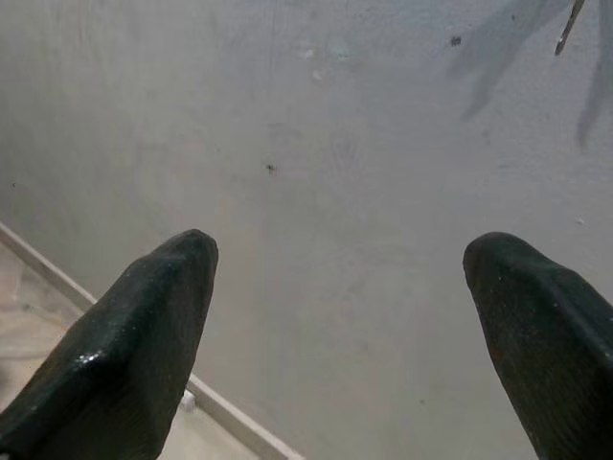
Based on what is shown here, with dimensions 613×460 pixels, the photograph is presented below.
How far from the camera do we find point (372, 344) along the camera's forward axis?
52.3cm

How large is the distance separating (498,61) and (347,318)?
352 mm

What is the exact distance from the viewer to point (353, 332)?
532 mm

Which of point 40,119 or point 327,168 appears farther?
point 40,119

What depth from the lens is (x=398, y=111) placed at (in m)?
0.375

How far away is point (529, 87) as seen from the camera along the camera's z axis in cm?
30.8

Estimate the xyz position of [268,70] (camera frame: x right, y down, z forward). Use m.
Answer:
(-0.043, -0.178, 0.440)

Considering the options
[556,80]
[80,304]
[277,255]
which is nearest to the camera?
[556,80]

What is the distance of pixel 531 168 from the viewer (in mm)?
332

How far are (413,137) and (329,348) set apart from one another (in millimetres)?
339

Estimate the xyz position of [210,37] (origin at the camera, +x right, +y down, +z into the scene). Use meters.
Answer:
(-0.117, -0.229, 0.467)

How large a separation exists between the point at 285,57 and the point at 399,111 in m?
0.142

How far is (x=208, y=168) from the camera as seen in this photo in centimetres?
56.4

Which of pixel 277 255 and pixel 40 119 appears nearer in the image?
pixel 277 255

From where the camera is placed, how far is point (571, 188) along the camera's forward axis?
321mm

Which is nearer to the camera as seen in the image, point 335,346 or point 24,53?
point 335,346

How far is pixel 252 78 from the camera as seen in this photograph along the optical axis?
0.457 metres

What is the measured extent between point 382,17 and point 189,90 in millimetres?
287

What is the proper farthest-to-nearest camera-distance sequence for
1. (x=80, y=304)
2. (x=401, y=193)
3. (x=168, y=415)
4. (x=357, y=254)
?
(x=80, y=304) > (x=357, y=254) > (x=401, y=193) > (x=168, y=415)

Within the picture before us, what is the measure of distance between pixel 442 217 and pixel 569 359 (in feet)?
1.132

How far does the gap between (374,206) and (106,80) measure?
0.500m

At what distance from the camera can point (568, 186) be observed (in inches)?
12.66

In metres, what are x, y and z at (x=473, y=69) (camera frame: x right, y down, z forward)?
(0.141, -0.133, 0.325)
